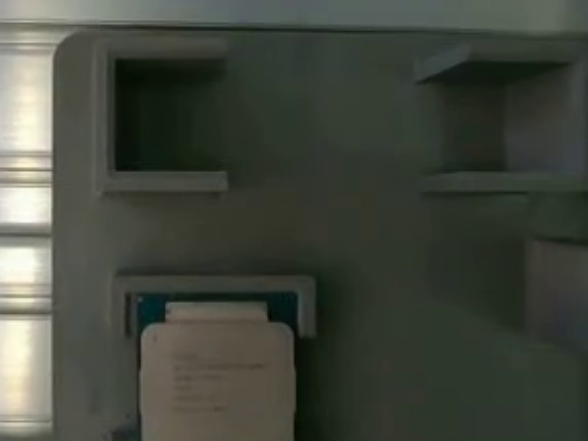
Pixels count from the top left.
Which lies at the greater depth: the spot at (156, 368) or the spot at (542, 3)? Format: JSON
Answer:
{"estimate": "spot at (542, 3)"}
Camera distance of the spot at (393, 325) in cm? A rough figure will do. Format: JSON
Answer:
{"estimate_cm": 25}
Please report the distance between the lens and the spot at (9, 154). In cm, please. A rough figure will do. Format: JSON
Answer:
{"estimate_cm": 23}
What's the depth to the spot at (537, 243) in cm? A rough figure will do. Format: JSON
Answer:
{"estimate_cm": 25}
